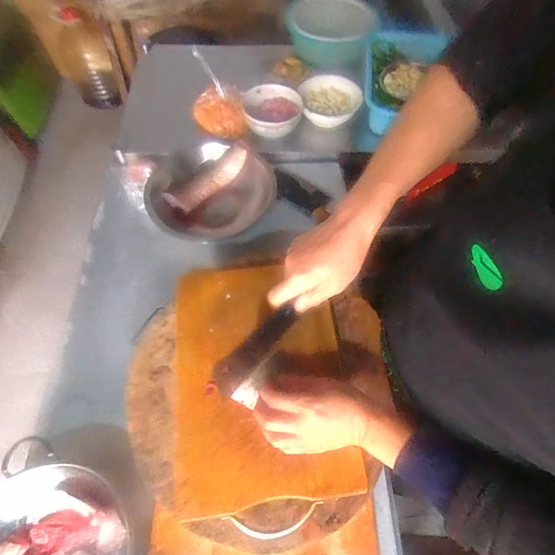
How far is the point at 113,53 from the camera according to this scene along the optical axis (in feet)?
4.573

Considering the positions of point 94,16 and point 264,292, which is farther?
point 94,16

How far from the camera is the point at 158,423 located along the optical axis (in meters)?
0.477

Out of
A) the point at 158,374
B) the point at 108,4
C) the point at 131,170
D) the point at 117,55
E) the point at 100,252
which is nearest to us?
the point at 158,374

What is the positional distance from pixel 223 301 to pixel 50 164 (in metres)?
1.519

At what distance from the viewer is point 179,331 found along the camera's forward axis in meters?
0.532

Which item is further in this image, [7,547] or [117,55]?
[117,55]

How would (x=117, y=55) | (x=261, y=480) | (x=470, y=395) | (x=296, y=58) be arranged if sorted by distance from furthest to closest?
(x=117, y=55), (x=296, y=58), (x=261, y=480), (x=470, y=395)

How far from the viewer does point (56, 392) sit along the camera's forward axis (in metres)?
0.582

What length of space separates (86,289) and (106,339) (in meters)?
0.107

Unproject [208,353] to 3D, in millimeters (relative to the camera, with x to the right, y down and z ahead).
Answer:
(-107, 118, 519)

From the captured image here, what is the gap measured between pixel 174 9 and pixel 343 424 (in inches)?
59.28

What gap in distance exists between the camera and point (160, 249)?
0.733m

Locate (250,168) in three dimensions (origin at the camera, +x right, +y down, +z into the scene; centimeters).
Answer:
(-6.4, -25.6, 78.7)

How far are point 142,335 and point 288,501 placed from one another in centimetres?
33.5

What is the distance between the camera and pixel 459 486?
336 mm

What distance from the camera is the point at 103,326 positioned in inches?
26.28

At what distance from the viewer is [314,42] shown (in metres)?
0.984

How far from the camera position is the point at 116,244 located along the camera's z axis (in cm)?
70.2

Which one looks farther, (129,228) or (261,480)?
(129,228)

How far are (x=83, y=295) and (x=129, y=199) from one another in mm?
228

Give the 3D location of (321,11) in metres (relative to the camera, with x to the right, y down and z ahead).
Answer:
(0.132, -0.800, 1.006)

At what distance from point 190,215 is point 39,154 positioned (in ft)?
4.048
